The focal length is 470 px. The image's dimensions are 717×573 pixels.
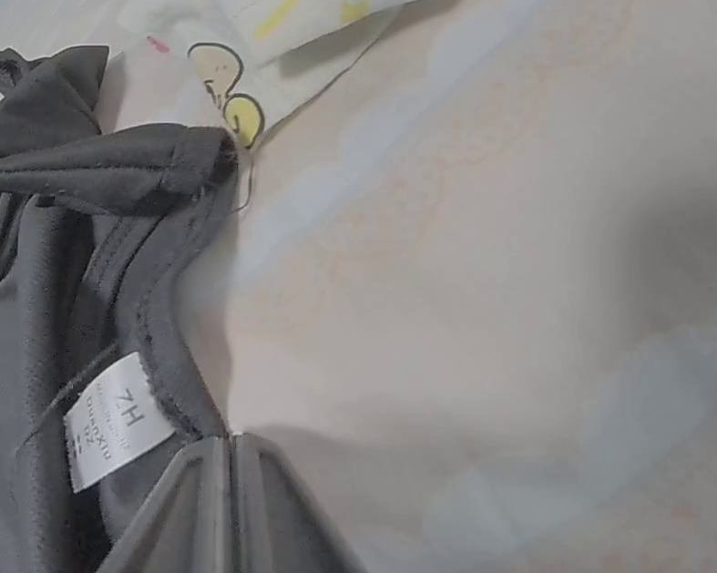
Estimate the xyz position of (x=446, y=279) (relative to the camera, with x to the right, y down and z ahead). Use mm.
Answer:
(16, -1, 91)

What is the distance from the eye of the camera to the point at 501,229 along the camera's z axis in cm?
8.9

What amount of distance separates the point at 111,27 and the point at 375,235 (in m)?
0.219

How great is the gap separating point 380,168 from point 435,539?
7.3 cm

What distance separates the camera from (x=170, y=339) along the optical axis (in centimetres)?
10.5

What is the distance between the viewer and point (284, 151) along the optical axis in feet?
0.389

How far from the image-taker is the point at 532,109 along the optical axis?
0.300 feet

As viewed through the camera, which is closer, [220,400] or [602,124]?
[602,124]

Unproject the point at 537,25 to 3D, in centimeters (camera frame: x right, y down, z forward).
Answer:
(4.2, -5.4, 9.5)

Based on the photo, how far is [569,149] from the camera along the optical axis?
86 mm

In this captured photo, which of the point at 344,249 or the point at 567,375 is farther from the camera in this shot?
the point at 344,249

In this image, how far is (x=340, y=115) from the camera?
114 mm

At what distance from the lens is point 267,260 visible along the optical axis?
111mm

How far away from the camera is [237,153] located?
12.4cm

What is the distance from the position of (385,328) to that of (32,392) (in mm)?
97

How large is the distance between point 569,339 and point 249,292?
0.068 m

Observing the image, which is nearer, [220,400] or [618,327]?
[618,327]

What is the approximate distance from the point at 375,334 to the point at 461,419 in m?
0.022

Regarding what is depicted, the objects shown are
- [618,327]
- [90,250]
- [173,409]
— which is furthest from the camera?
[90,250]

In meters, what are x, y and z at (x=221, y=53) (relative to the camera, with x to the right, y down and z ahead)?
(-0.037, -0.067, 0.121)

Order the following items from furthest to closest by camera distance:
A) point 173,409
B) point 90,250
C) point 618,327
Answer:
point 90,250, point 173,409, point 618,327

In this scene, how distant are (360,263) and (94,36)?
0.238 metres

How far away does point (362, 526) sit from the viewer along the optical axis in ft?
0.273
